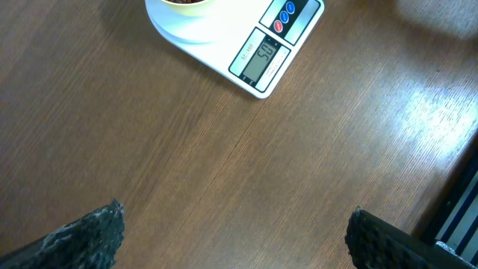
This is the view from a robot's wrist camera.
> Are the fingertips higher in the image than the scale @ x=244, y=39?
no
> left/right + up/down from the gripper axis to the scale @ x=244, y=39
right by 0.7 centimetres and up by 4.5 centimetres
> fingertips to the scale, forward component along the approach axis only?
approx. 26.0 centimetres
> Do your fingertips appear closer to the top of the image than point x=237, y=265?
yes
